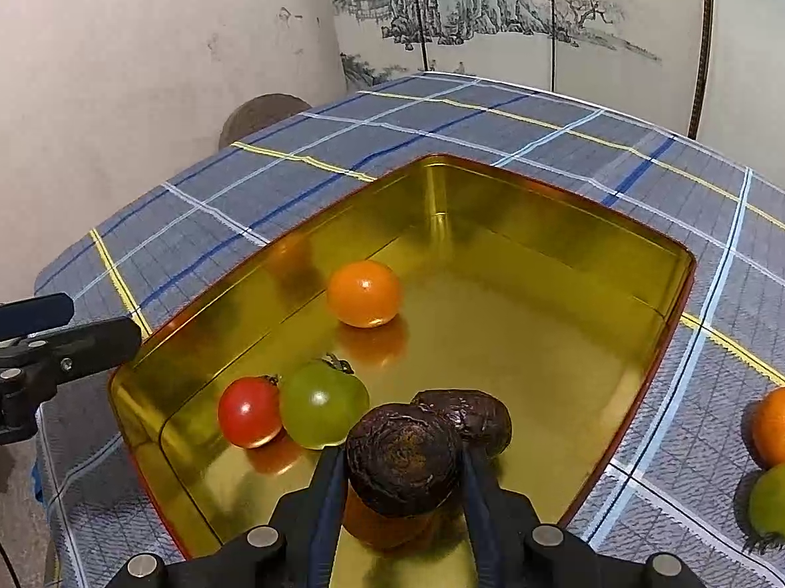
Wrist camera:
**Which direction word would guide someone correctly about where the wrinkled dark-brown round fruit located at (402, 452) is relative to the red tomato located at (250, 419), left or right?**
right

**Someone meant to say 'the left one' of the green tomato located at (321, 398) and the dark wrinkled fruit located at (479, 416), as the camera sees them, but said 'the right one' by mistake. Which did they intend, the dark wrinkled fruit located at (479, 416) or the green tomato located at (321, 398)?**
the green tomato

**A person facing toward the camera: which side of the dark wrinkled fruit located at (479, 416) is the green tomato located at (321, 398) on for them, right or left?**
right

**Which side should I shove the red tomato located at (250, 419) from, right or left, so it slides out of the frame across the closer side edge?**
right

